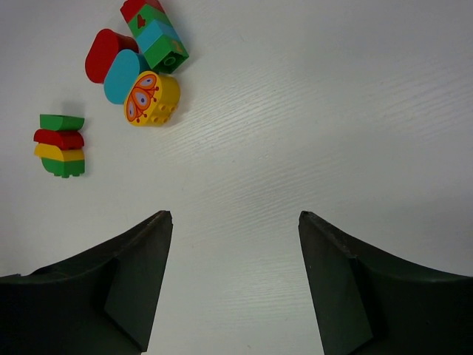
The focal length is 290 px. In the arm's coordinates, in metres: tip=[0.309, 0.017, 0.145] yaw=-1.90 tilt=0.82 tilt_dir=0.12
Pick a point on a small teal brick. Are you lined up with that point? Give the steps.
Small teal brick: pixel (157, 29)
Where the gripper would land if lowered straight down: (299, 178)
Offset right in the picture ≈ -0.137 m
Offset up in the picture ≈ 0.148 m
Picture right, in the arm's axes = (cos(yaw), sin(yaw)) = (cos(-1.90), sin(-1.90)) = (-0.323, -0.946)
Picture up, in the arm's axes = (-sin(yaw), cos(yaw)) = (0.946, -0.323)
Move = offset right · picture right + offset up · picture up = -0.137 · (-0.323, -0.946) + 0.148 · (0.946, -0.323) = (0.184, 0.082) m
Goal = tip + move = (0.309, 0.017) + (0.184, 0.082) = (0.493, 0.099) m
Length of the move = √(0.184² + 0.082²) = 0.201 m
Lined up (within 0.02 m)? 0.201 ≥ 0.02, so no
